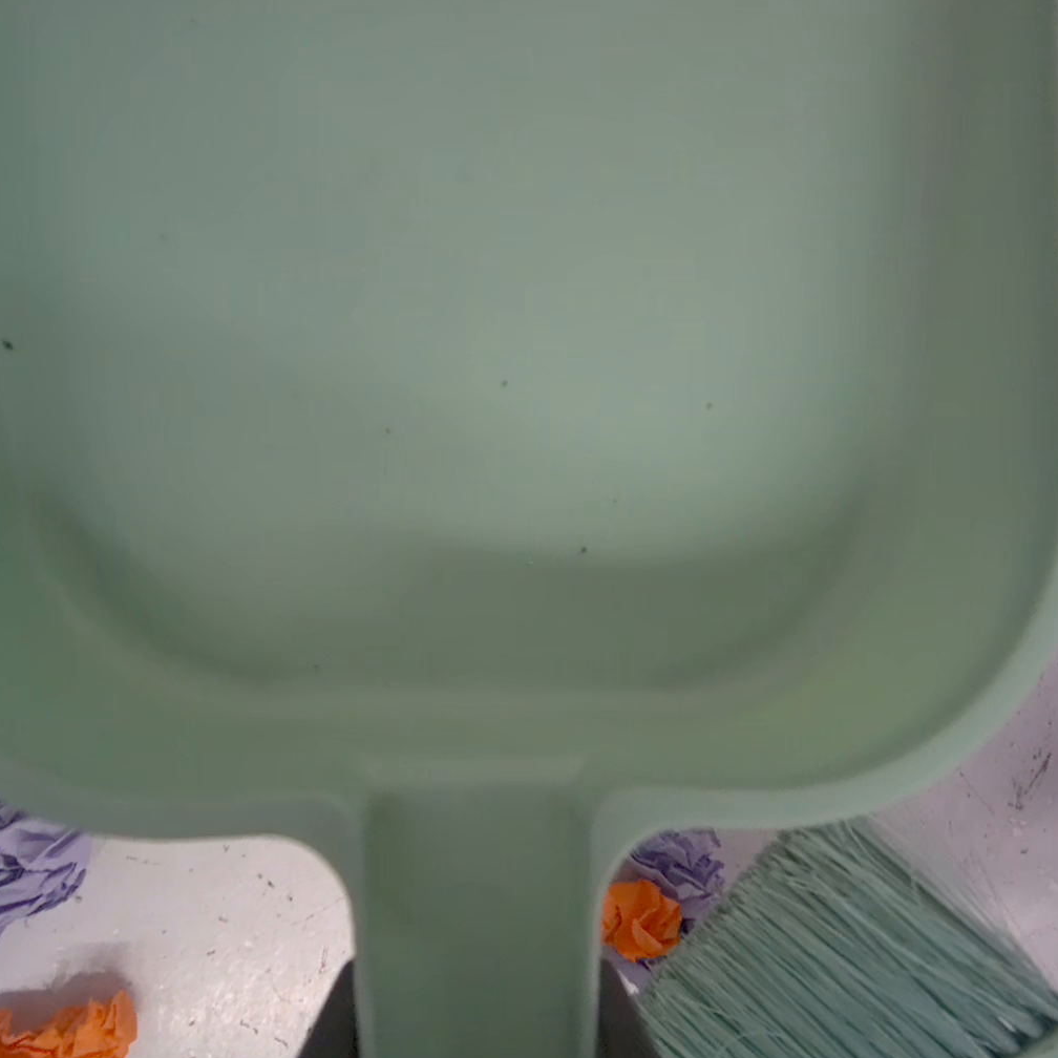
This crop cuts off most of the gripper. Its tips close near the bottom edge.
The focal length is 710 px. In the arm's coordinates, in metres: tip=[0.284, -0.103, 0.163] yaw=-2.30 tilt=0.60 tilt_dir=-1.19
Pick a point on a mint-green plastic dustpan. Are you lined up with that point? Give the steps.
Mint-green plastic dustpan: pixel (453, 380)
Where the gripper would land, going straight down: (476, 1011)
Error right in the image ≈ -0.002 m
Error up in the image ≈ 0.080 m
Image right, in the arm's axes = (cos(yaw), sin(yaw)) = (cos(-2.30), sin(-2.30)) = (-0.666, -0.746)
Image up, in the arm's axes = (-sin(yaw), cos(yaw)) = (0.746, -0.666)
Move = error right × image right + error up × image up = -0.002 × (-0.666, -0.746) + 0.080 × (0.746, -0.666) = (0.061, -0.052) m
Target = tip + move = (0.284, -0.103) + (0.061, -0.052) = (0.345, -0.155) m
Length of the move = √(0.061² + (-0.052)²) = 0.080 m
Lined up (within 0.02 m)? 0.080 ≥ 0.02, so no
